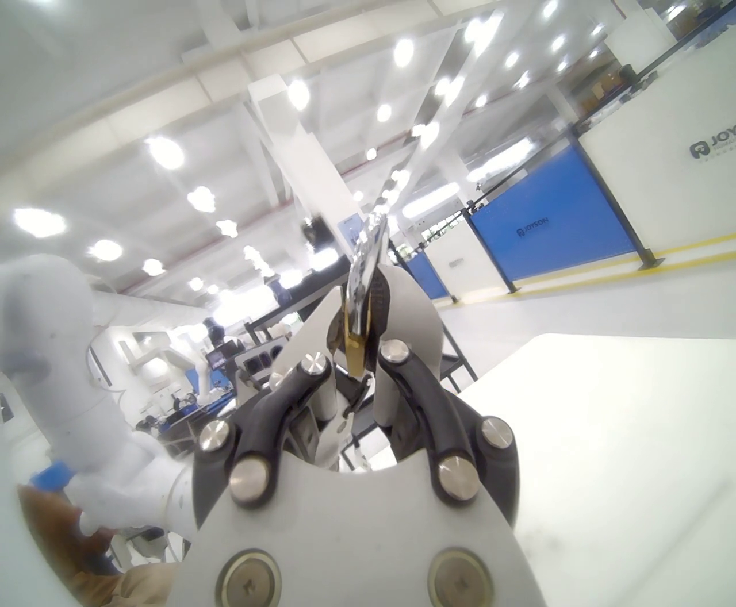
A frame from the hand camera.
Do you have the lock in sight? Yep
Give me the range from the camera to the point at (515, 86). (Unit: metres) 5.25 m
